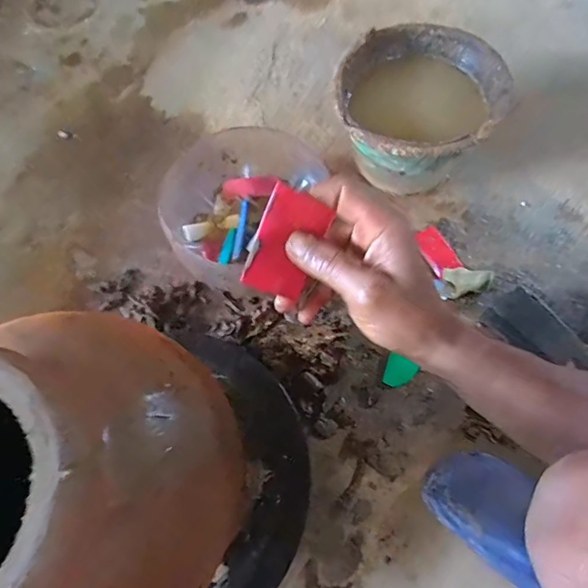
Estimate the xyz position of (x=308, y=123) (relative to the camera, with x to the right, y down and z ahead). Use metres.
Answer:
(0.028, -0.327, 0.828)

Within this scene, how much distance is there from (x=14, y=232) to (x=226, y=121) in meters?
0.40

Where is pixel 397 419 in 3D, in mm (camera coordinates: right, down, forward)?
(143, 172, 595)

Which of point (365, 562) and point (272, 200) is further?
point (365, 562)

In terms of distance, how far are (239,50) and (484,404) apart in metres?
0.87

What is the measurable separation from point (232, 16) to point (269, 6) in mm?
141

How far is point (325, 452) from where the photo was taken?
579mm

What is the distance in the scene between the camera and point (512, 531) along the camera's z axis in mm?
483

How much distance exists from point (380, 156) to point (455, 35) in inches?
8.76

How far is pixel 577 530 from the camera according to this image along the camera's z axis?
17.8 cm

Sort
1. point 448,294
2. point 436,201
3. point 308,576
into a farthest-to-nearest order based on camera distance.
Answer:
point 436,201 > point 448,294 > point 308,576

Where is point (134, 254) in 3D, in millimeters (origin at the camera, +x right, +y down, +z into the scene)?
(-264, -66, 723)

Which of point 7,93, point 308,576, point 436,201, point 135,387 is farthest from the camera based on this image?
point 7,93

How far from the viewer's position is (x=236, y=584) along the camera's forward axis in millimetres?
457

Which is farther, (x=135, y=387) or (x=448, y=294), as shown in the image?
(x=448, y=294)

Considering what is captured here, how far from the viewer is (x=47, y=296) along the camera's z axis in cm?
70.4

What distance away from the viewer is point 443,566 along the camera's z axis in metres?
0.54

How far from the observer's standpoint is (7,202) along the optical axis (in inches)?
28.91

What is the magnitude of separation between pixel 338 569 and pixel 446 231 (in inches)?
20.22

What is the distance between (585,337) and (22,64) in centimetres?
117.3

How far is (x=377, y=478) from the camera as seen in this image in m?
0.57

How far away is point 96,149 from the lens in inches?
32.28

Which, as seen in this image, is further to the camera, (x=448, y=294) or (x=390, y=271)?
(x=448, y=294)
